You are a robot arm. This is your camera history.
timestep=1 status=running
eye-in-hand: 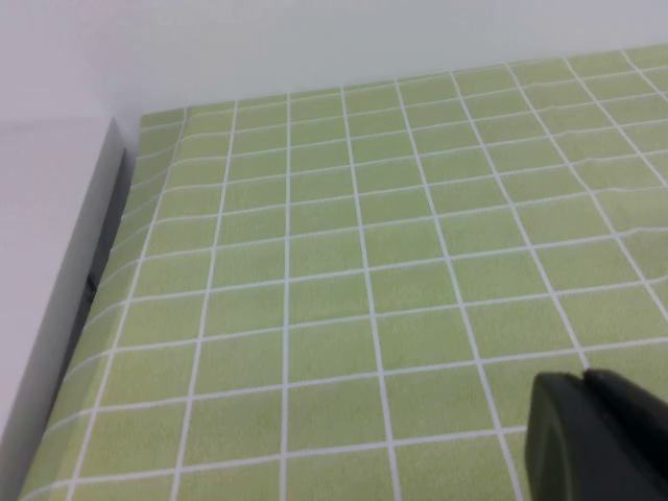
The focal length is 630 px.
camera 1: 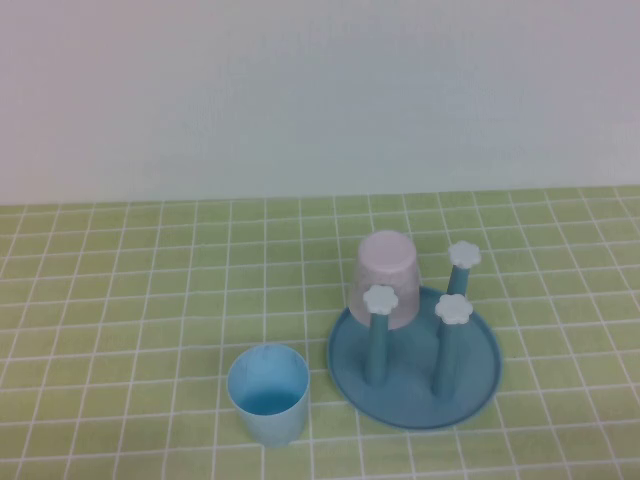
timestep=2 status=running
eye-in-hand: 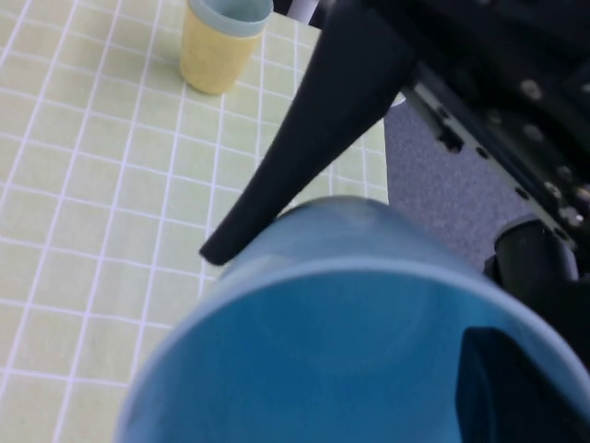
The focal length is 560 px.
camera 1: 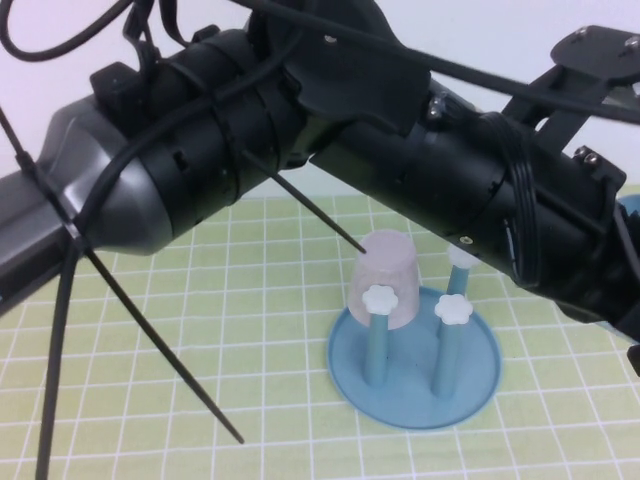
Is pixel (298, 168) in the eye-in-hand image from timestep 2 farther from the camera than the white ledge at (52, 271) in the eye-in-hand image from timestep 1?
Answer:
no
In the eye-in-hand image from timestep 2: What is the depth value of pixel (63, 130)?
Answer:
52.3 cm
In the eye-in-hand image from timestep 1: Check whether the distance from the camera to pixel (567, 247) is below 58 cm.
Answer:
yes
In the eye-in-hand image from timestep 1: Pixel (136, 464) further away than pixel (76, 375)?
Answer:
no
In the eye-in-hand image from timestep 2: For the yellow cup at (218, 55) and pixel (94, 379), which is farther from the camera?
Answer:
the yellow cup at (218, 55)
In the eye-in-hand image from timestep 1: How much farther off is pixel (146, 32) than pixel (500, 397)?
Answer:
25.4 cm
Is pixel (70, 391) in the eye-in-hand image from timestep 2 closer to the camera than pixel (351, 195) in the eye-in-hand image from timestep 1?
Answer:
yes
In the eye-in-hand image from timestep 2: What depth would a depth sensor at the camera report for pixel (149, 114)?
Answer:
57.2 cm
